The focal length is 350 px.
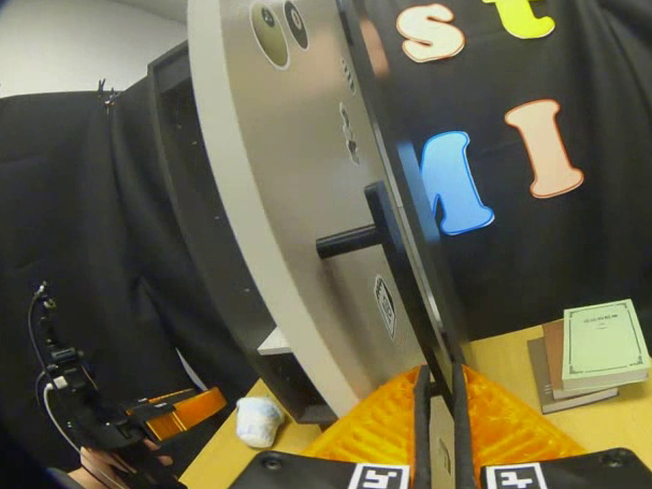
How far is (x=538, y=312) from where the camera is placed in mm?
365

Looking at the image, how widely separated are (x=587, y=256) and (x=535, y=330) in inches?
4.99

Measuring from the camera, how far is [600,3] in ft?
0.716

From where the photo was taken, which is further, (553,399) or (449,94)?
(449,94)

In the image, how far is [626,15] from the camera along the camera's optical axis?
0.622 ft

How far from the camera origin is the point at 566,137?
0.309m

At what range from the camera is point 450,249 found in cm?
38.0

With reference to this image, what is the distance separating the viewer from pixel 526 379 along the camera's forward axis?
0.270 m

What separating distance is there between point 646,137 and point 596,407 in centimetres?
34.2

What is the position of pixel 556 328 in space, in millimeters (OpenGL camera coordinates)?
(226, -103, -279)

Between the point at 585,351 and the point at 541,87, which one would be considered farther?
the point at 541,87

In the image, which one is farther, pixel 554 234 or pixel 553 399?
pixel 554 234

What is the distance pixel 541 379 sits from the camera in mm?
248

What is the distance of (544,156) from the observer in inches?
12.78

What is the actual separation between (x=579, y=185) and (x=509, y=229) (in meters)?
0.109

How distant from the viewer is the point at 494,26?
307 millimetres

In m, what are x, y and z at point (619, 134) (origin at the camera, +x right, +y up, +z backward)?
(0.329, 0.148, -0.268)

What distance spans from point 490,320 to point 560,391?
0.594ft

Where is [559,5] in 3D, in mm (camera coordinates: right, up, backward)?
(269, 363, -264)

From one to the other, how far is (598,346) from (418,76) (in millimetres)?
377

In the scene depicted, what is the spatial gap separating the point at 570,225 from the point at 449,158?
0.581 ft
